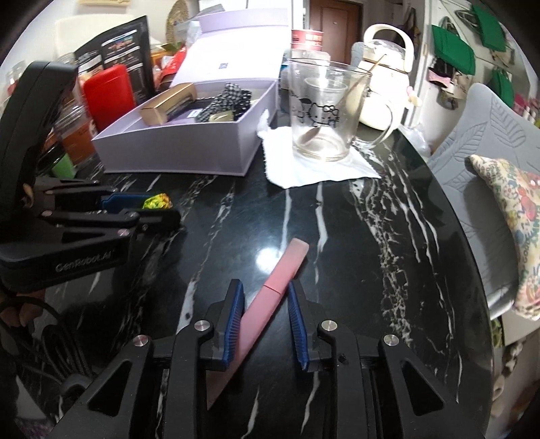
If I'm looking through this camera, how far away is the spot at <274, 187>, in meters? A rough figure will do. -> 0.19
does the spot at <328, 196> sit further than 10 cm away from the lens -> yes
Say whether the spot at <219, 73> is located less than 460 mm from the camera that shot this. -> yes
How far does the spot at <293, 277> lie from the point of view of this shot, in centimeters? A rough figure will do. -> 13
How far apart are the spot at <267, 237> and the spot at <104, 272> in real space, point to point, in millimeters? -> 144
